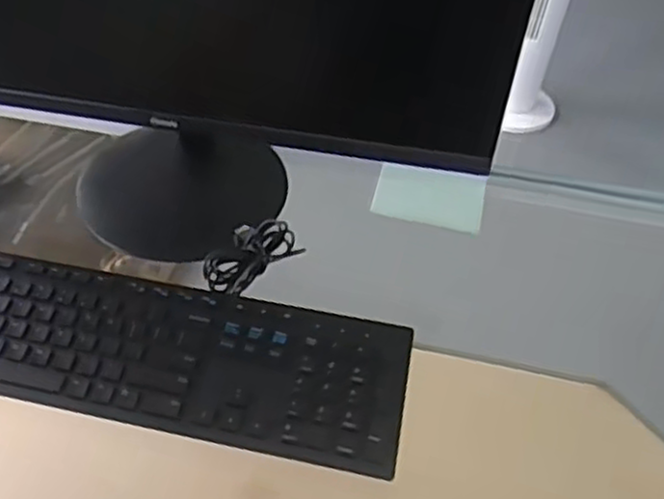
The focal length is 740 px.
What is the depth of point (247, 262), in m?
0.609
